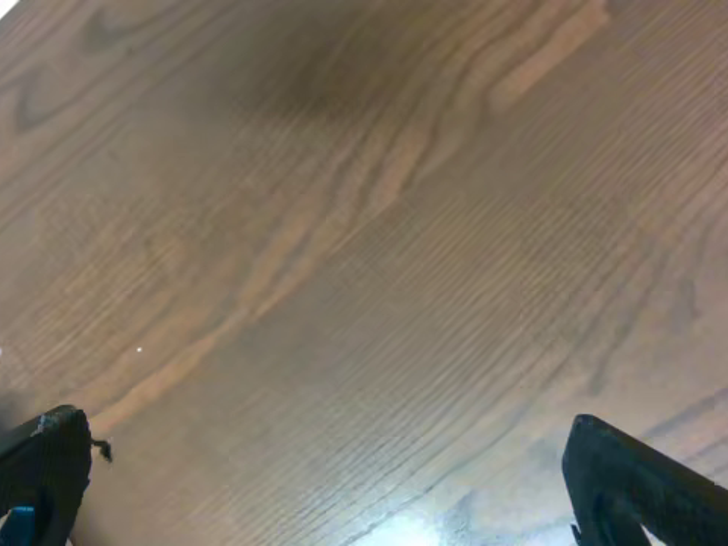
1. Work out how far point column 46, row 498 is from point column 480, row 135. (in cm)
32.5
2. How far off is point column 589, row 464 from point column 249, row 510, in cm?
30.9
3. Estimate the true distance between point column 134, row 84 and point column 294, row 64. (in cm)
13.3
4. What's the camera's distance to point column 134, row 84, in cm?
37.8
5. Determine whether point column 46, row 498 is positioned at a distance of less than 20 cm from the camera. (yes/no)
Yes
